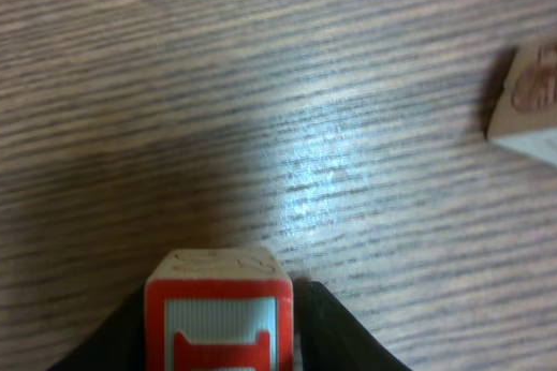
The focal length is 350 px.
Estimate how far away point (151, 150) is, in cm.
10.1
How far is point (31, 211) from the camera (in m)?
0.101
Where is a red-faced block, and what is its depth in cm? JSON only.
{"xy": [219, 290], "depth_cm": 6.9}
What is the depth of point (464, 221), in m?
0.099
